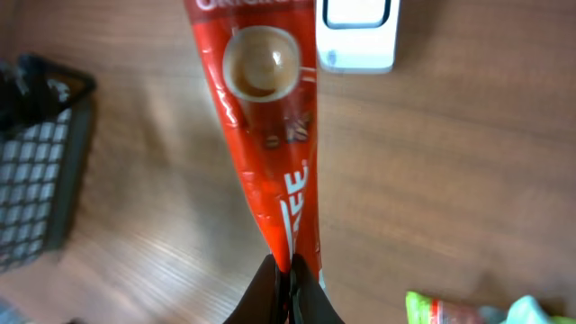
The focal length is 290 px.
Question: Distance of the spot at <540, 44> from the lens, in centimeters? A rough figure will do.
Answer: Approx. 31 centimeters.

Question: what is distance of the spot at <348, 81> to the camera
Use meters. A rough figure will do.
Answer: Approx. 0.38 meters.

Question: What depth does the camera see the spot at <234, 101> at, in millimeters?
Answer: Approx. 67 millimeters.

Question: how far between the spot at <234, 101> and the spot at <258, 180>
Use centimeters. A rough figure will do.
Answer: Approx. 2 centimeters.

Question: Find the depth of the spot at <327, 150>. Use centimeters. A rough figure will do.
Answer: Approx. 39 centimeters.

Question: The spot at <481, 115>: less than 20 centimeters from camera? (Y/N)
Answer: N.

